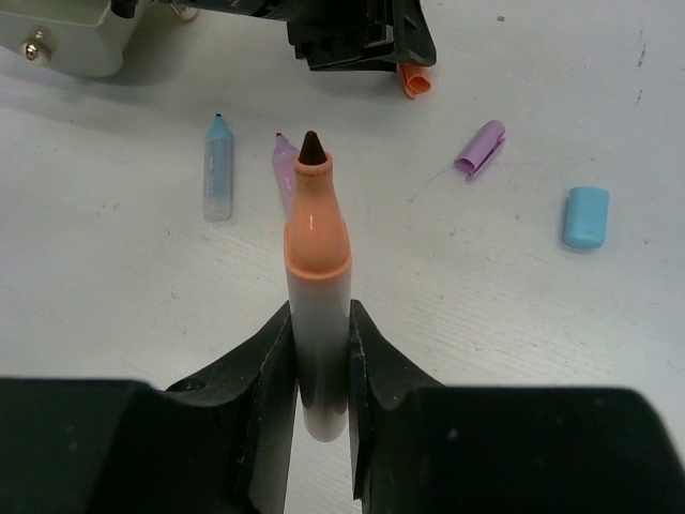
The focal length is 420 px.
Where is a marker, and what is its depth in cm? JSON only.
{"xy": [317, 251], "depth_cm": 8.7}
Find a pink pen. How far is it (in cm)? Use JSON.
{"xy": [286, 152], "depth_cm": 34.6}
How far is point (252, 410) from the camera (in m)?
0.066
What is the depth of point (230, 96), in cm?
39.1
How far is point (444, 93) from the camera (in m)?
0.342
